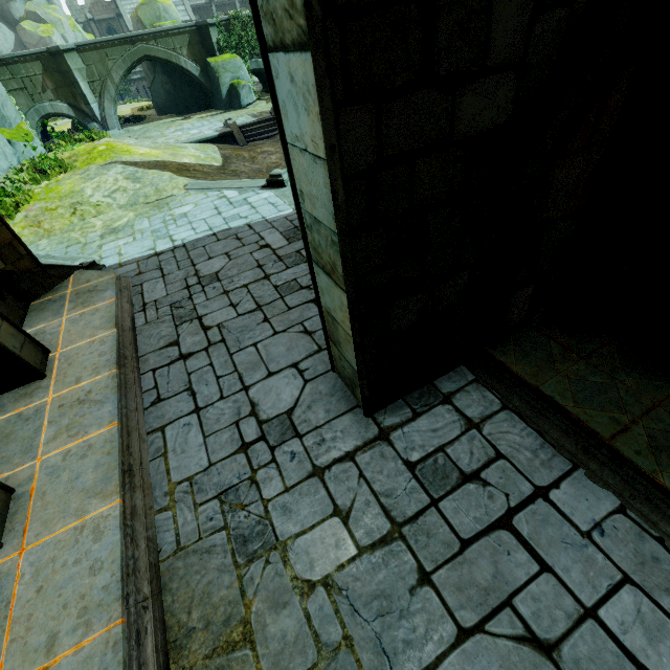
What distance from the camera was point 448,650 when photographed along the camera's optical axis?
8.62 feet

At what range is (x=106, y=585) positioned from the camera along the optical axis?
303 centimetres

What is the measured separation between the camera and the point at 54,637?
280 cm

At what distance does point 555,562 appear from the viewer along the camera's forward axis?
2930 millimetres

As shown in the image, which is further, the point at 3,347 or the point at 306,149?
the point at 3,347

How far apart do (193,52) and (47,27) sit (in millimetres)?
32069

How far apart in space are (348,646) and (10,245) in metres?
8.77

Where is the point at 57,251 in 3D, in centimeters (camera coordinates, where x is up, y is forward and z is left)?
(240, 966, 802)

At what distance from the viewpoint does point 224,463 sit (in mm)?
4066

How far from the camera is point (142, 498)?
3.80 meters

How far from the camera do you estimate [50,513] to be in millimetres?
3600

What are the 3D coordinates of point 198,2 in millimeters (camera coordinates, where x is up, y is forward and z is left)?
(47997, 48375, 19728)

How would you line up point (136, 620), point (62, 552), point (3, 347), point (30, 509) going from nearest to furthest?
point (136, 620) → point (62, 552) → point (30, 509) → point (3, 347)

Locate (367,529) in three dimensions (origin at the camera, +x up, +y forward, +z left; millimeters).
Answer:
(-1927, 3324, -327)

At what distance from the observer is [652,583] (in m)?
2.74

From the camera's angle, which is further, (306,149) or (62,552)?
(62,552)

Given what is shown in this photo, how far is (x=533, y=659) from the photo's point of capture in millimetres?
2529

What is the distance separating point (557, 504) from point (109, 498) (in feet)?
15.2

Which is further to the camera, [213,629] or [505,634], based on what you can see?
[213,629]

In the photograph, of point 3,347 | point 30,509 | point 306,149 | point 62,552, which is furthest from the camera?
point 3,347

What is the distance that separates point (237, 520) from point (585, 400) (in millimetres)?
3978

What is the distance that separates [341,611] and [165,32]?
32278mm

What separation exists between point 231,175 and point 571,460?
16.1 m
